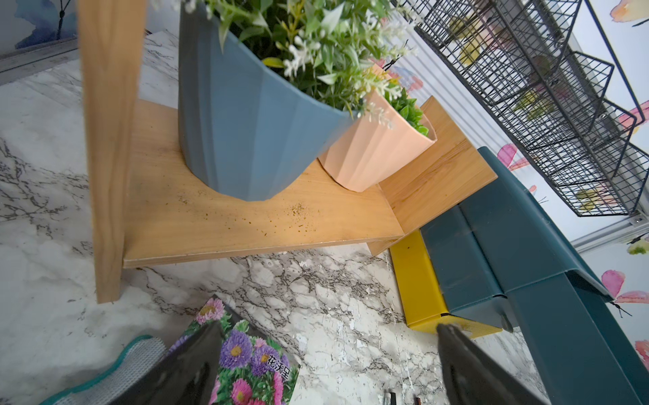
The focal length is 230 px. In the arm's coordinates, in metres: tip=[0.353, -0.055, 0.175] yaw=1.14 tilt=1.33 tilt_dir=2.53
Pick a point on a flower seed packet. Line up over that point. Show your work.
Flower seed packet: pixel (252, 364)
Spot straight below the gripper: (218, 392)
Error right in the picture ≈ 0.023 m
Error up in the picture ≈ 0.022 m
Picture right, in the arm's axes = (cos(yaw), sin(yaw)) = (cos(1.14), sin(1.14)) = (0.418, 0.909)
Picture up, in the arm's axes = (-sin(yaw), cos(yaw)) = (-0.909, 0.418)
Move = error right × picture right + error up × picture up = 0.023 × (0.418, 0.909) + 0.022 × (-0.909, 0.418) = (-0.010, 0.030) m
Target = tip + move = (0.353, -0.055) + (-0.010, 0.030) = (0.343, -0.025) m
Distance to move = √((-0.010)² + 0.030²) = 0.032 m
Lined up to begin with (within 0.02 m)? 0.032 ≥ 0.02, so no
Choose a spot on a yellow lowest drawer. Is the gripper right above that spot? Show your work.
Yellow lowest drawer: pixel (417, 280)
Spot straight below the gripper: (218, 392)
Error right in the picture ≈ 0.254 m
Error up in the picture ≈ 0.155 m
Picture right, in the arm's axes = (cos(yaw), sin(yaw)) = (cos(1.14), sin(1.14)) = (0.418, 0.909)
Picture up, in the arm's axes = (-sin(yaw), cos(yaw)) = (-0.909, 0.418)
Move = error right × picture right + error up × picture up = 0.254 × (0.418, 0.909) + 0.155 × (-0.909, 0.418) = (-0.035, 0.296) m
Target = tip + move = (0.353, -0.055) + (-0.035, 0.296) = (0.318, 0.241) m
Distance to move = √((-0.035)² + 0.296²) = 0.298 m
Lined up (within 0.02 m)? 0.298 ≥ 0.02, so no
